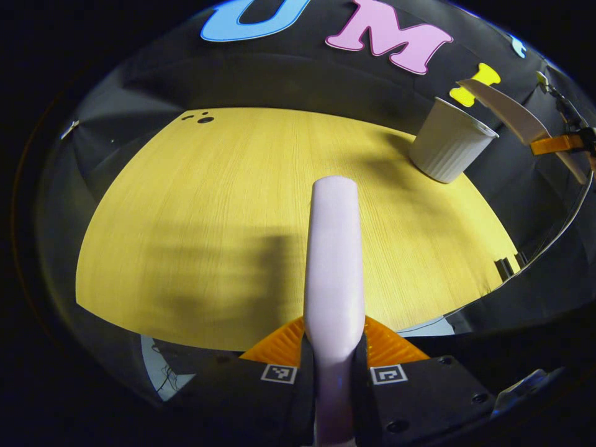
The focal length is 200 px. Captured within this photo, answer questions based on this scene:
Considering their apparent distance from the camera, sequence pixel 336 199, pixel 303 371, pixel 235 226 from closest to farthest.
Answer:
pixel 303 371 < pixel 336 199 < pixel 235 226

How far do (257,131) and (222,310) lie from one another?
51.0 centimetres

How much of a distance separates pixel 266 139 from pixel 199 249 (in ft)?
1.211

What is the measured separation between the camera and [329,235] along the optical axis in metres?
0.128

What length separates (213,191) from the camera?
0.343 m

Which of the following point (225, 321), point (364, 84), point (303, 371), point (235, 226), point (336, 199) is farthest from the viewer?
point (364, 84)

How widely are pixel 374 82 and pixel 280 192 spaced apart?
24.17 inches

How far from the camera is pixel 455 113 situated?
320 mm

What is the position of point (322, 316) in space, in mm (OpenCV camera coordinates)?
(12, 60, 101)

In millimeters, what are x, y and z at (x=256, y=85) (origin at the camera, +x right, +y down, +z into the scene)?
(-184, -572, 554)

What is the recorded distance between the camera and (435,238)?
13.21 inches

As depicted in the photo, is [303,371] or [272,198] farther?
[272,198]

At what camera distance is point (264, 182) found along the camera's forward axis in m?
0.373

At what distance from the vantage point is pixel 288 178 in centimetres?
38.9

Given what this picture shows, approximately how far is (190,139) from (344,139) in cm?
45.8

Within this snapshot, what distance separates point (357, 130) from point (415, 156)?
0.765 feet

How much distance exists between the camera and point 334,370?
81 mm

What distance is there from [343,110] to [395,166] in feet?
1.228

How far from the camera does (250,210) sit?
1.066 feet

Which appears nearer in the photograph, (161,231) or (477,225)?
(161,231)

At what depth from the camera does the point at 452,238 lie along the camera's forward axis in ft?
1.124

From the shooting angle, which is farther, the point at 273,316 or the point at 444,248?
the point at 444,248

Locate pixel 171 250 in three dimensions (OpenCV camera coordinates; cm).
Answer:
(-19.7, 4.4, 25.8)
